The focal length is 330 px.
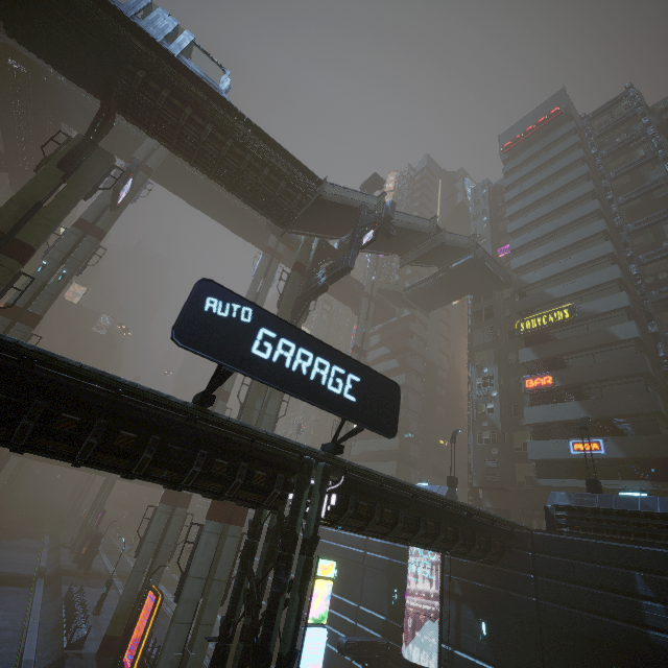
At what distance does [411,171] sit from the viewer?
75875 mm

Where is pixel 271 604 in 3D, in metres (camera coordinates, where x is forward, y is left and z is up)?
(10.06, 1.87, -8.16)

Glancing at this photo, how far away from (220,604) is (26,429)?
1562 centimetres

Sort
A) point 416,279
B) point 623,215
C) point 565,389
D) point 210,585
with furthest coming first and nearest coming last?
point 416,279
point 623,215
point 565,389
point 210,585

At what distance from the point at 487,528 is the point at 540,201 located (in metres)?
38.6

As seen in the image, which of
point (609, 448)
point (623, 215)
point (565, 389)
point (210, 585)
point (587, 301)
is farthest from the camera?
point (623, 215)

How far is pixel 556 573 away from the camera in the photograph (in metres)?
15.7

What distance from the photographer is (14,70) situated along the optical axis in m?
31.2

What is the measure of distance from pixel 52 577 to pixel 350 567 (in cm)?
3635

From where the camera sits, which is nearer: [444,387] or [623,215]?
[623,215]

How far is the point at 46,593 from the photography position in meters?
33.2

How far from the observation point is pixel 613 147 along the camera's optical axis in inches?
1444

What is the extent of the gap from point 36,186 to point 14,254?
4.26m

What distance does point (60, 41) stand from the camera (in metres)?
17.8

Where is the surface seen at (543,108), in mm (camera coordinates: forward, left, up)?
(46844, -29351, 31693)

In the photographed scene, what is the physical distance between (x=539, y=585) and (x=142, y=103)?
106ft

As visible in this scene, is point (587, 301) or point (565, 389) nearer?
point (565, 389)

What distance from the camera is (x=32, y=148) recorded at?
3922 cm

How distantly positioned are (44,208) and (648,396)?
39724 millimetres

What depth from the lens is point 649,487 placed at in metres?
21.5

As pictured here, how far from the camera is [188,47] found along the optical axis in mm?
20797

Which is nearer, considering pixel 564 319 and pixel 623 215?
pixel 564 319

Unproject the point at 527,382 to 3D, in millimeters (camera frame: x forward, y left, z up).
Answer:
(30812, -17862, -4477)
